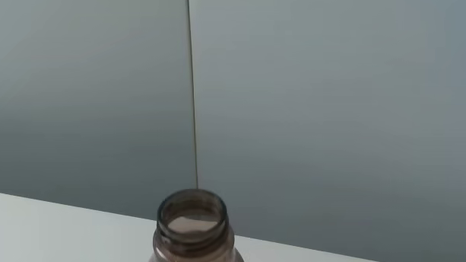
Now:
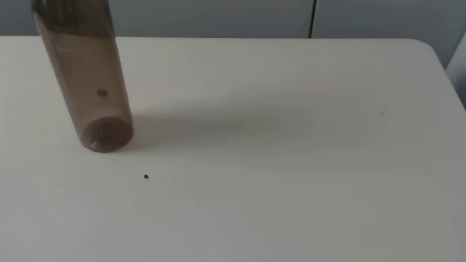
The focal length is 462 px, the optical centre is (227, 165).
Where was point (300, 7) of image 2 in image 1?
out of view
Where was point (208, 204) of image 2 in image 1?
out of view
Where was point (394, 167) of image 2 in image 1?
out of view
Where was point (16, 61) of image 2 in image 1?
[126, 259]
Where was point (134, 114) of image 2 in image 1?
out of view
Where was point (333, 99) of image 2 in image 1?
out of view
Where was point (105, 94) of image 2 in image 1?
out of view
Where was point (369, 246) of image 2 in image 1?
out of view
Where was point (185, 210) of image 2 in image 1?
out of view
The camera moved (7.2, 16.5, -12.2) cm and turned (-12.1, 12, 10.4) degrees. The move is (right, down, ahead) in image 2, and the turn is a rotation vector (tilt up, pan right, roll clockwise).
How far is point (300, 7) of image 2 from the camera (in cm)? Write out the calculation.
In image 1: out of view, so can't triangulate
Estimated depth: about 79.9 cm
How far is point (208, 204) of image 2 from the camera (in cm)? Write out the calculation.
In image 1: out of view, so can't triangulate
Estimated depth: about 46.3 cm
